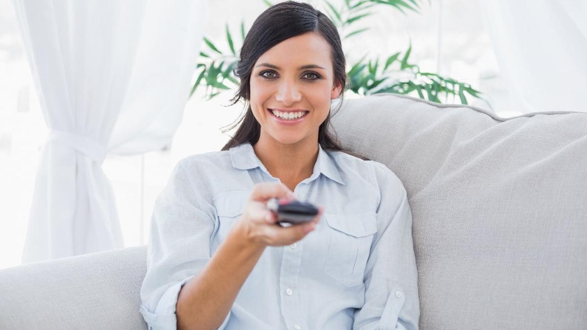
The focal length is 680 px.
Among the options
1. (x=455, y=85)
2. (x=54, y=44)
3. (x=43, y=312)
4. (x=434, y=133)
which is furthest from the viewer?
(x=455, y=85)

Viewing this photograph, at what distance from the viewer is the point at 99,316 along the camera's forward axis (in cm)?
128

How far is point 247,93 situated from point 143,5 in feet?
2.46

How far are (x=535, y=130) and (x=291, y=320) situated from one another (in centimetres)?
65

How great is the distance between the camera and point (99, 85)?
2047mm

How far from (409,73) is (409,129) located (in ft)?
3.44

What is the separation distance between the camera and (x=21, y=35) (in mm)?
1912

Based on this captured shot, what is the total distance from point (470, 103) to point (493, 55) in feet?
0.74

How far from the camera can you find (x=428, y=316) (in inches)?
54.8

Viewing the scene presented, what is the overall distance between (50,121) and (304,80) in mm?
892

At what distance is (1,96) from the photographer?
7.07ft

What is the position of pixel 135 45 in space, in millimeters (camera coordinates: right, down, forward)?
(-499, -377, 2143)

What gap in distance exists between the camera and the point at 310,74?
149cm

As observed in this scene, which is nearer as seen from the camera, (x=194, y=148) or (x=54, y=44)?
(x=54, y=44)

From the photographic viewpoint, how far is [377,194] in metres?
1.54

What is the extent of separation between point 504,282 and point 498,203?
165mm

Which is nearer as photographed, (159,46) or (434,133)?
(434,133)

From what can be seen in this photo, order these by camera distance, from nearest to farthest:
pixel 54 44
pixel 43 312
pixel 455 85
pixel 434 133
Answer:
pixel 43 312, pixel 434 133, pixel 54 44, pixel 455 85

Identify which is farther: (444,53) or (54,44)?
(444,53)

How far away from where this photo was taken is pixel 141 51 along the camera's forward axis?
7.35 ft

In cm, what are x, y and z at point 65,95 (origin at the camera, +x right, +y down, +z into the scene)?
(-66, -20, 197)

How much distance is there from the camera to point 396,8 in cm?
269

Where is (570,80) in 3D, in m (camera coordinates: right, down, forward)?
(0.88, -0.27, 2.15)
